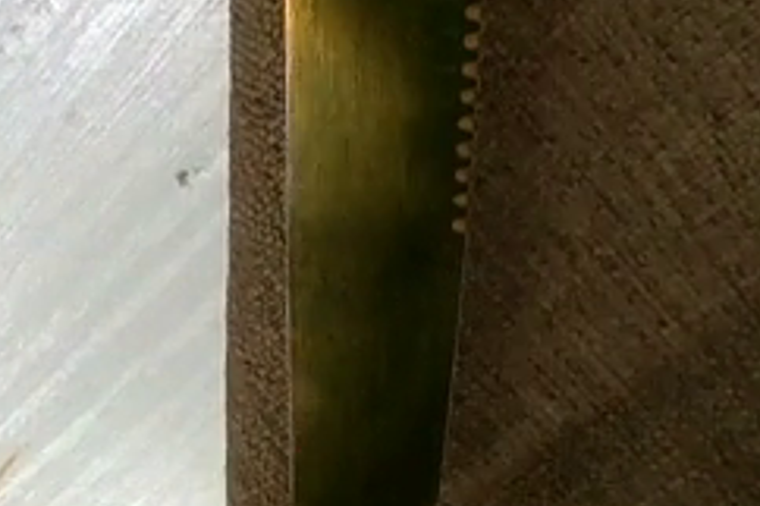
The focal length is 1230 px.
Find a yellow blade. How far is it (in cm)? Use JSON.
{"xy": [384, 121], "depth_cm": 11.1}
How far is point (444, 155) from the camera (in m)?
0.11
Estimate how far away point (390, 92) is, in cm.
10.9
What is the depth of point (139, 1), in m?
0.12
